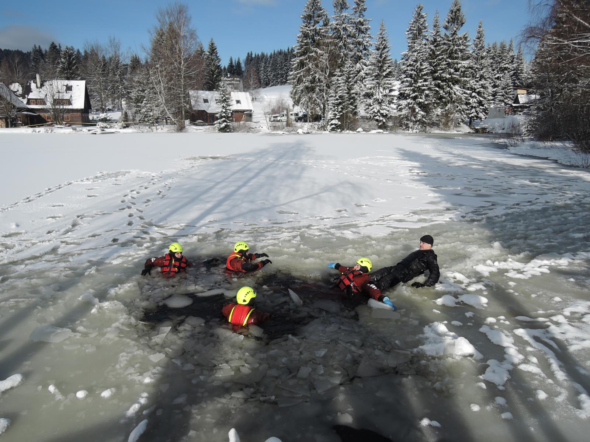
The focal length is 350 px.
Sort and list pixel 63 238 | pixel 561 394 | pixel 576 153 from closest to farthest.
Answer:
pixel 561 394, pixel 63 238, pixel 576 153

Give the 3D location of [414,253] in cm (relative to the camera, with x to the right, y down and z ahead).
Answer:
(190, 52, 552)

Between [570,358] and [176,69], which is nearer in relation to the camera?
[570,358]

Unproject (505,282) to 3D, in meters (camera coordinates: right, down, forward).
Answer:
(3.13, 0.91, 5.15)

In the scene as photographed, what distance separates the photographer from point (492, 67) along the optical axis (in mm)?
64062

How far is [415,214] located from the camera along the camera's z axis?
8953mm

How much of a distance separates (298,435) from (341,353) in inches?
42.2

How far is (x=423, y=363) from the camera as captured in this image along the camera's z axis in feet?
11.2

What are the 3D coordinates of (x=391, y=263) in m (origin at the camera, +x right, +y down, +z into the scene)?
(1.66, 0.74, 6.00)

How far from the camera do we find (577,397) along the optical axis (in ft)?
9.64

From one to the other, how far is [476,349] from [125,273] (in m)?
4.94

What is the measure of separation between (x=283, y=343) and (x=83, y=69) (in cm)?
9363

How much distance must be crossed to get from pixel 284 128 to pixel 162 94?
15379 mm

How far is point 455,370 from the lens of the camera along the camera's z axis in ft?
10.9

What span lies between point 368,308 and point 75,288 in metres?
4.06

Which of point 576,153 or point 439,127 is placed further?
point 439,127

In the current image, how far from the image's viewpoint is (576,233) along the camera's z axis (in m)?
7.32

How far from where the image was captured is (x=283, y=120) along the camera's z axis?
62469 mm

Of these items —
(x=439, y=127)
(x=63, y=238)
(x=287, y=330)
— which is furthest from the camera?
(x=439, y=127)

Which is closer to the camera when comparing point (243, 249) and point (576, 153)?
point (243, 249)

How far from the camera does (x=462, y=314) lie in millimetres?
4312

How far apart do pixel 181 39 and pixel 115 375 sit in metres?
43.7

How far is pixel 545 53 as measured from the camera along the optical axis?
1688 centimetres
